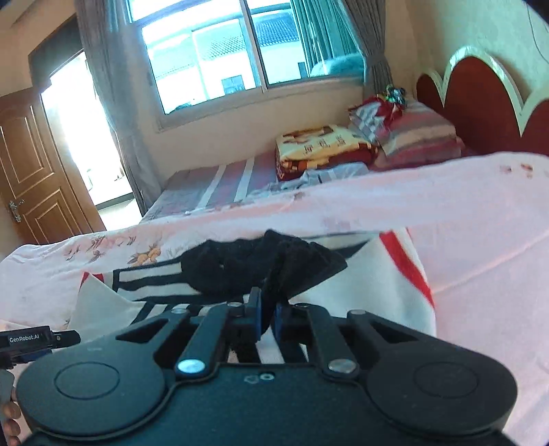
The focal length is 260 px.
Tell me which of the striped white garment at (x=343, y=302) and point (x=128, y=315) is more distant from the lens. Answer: Point (x=128, y=315) is the more distant one.
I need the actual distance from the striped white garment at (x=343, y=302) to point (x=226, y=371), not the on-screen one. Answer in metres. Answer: Somewhere around 0.187 m.
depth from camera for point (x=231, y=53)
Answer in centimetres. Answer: It's about 157.0 cm away.
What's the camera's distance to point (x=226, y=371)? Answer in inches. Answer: Estimated at 2.2 in.
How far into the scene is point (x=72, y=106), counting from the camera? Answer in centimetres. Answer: About 236.4 cm.
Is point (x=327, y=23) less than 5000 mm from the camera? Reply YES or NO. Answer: YES
